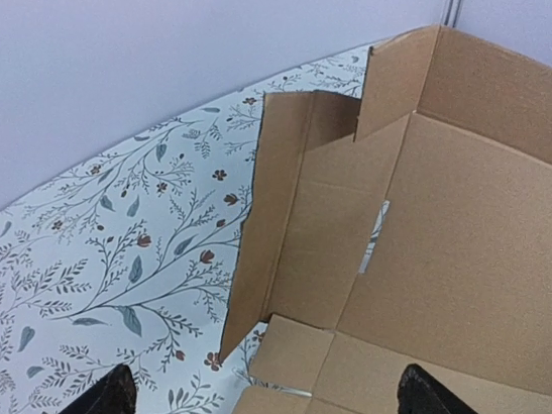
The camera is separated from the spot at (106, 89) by 38.5 centimeters.
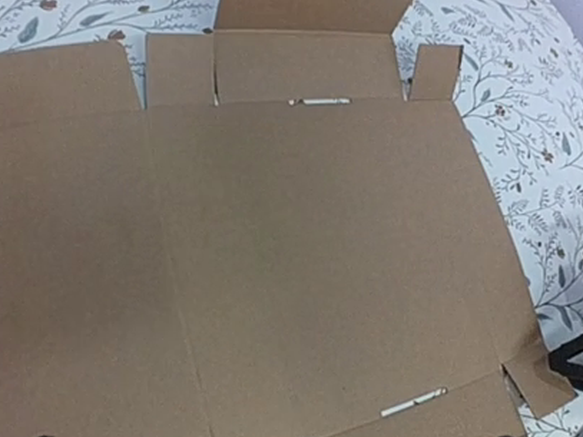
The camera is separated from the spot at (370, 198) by 38.8 centimeters.
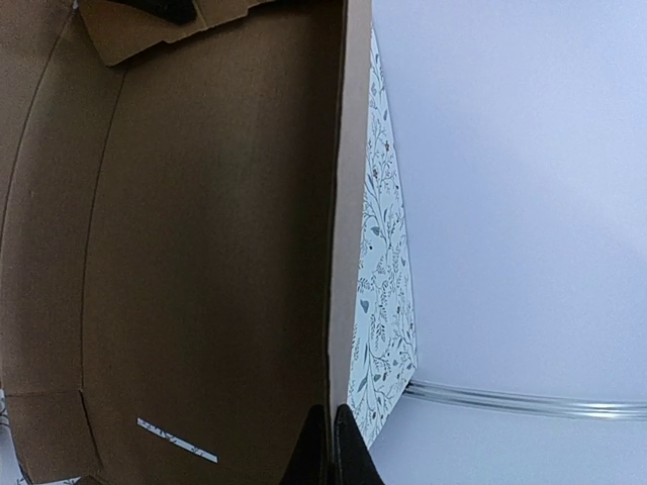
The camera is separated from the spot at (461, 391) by 69.2 centimeters.
